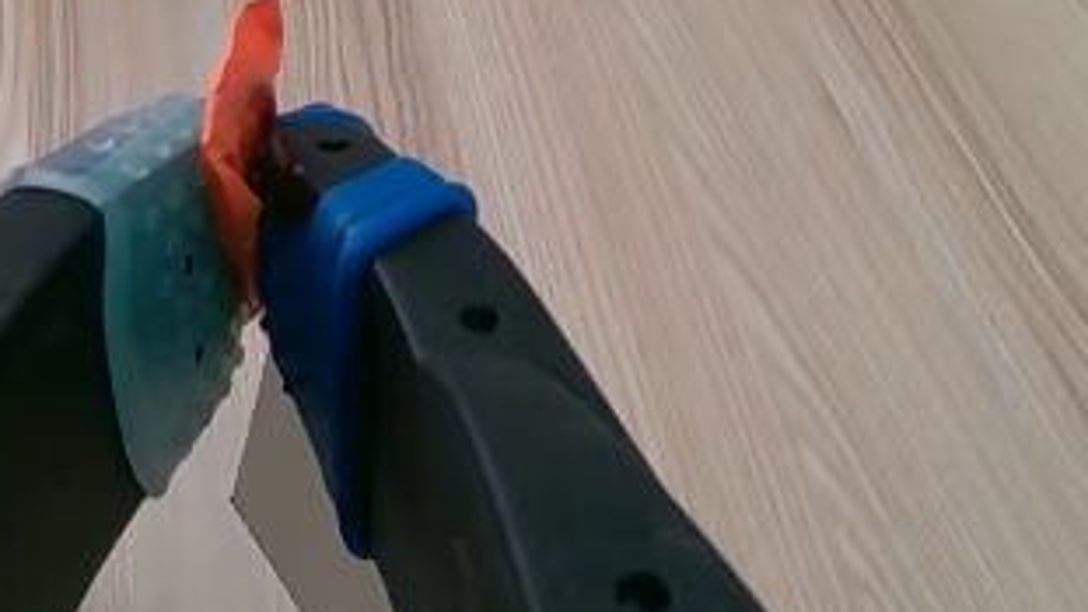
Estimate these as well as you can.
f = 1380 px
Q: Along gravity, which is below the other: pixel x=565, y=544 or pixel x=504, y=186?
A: Pixel x=504, y=186 is lower.
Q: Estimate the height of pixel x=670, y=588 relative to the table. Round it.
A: It's 13 in up.
